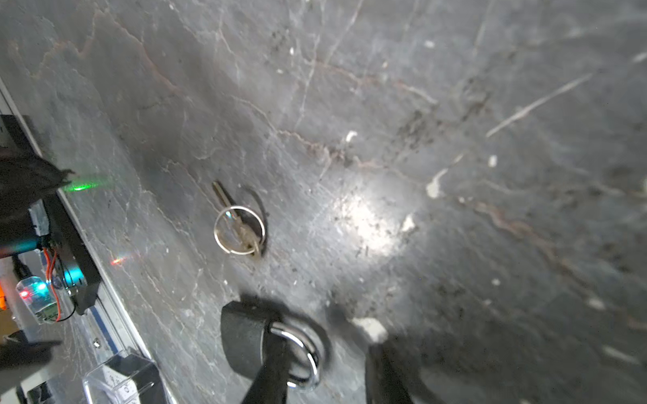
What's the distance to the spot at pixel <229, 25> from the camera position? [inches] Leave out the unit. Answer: 4.0
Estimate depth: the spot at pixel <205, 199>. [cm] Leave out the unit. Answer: 13.1
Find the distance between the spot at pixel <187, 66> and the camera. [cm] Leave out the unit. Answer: 11.8
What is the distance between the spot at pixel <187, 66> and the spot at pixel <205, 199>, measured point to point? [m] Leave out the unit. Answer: 0.055
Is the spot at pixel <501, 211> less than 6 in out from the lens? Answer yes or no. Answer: yes
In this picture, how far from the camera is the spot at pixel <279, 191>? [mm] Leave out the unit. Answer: 103
